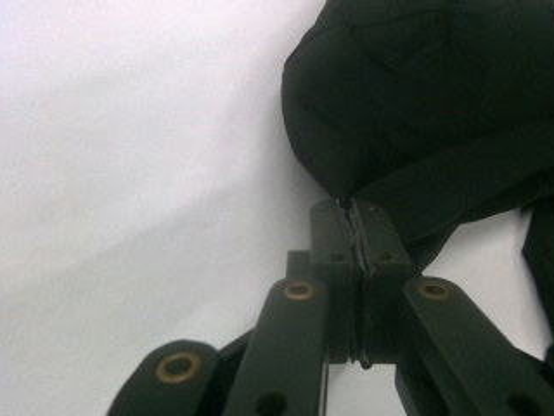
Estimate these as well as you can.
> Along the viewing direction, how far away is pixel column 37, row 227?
About 12.7 cm.
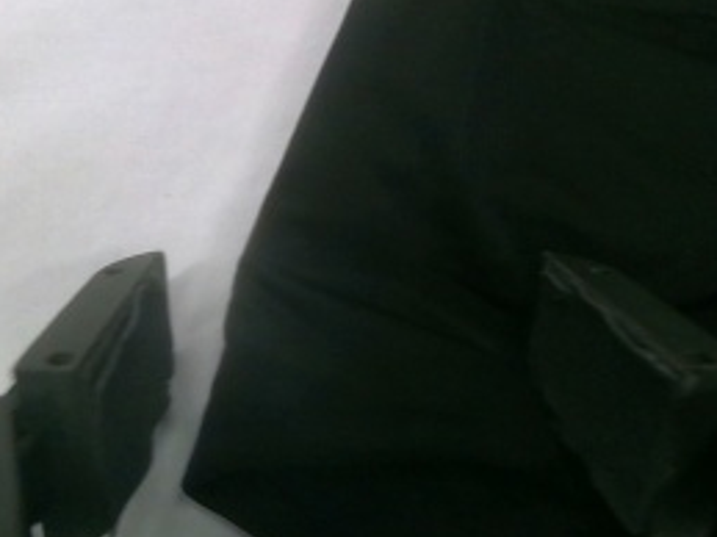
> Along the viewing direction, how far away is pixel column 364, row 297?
About 9.6 cm.
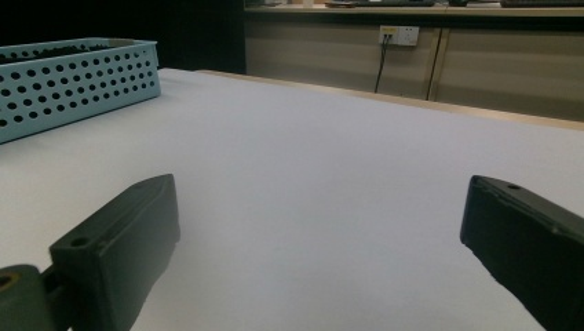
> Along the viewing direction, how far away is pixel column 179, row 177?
About 27.8 cm.
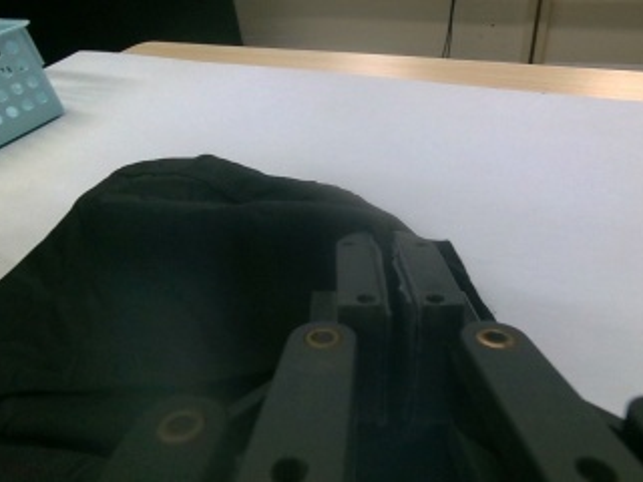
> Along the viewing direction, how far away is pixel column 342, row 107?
About 36.6 cm.
